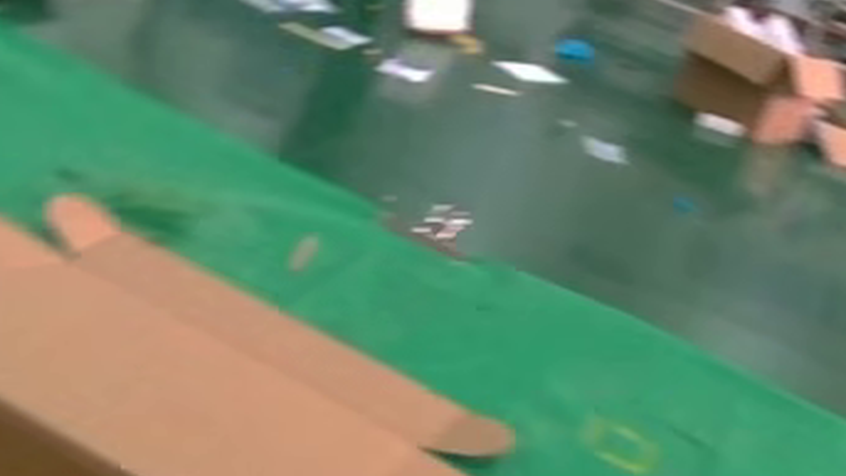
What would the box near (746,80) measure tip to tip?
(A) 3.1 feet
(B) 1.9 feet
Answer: B
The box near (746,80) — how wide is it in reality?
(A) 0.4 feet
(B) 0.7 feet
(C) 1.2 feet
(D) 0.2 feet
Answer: C
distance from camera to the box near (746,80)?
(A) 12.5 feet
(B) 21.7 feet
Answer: A
